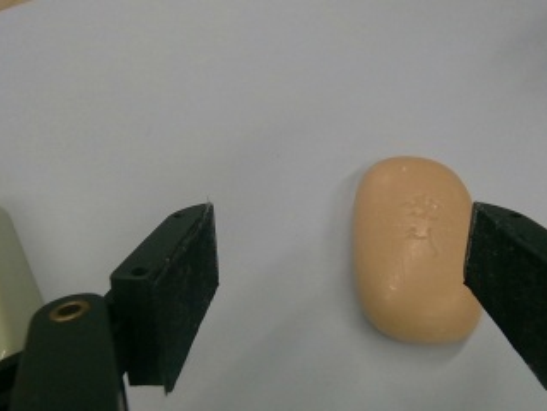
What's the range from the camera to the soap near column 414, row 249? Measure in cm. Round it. about 15 centimeters
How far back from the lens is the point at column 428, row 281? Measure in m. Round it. about 0.14 meters
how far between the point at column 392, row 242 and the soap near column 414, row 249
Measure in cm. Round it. about 1 centimeter
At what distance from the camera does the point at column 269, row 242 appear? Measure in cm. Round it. about 18 centimeters
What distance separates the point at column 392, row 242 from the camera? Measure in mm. about 153 millimeters
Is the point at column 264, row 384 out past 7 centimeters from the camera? yes
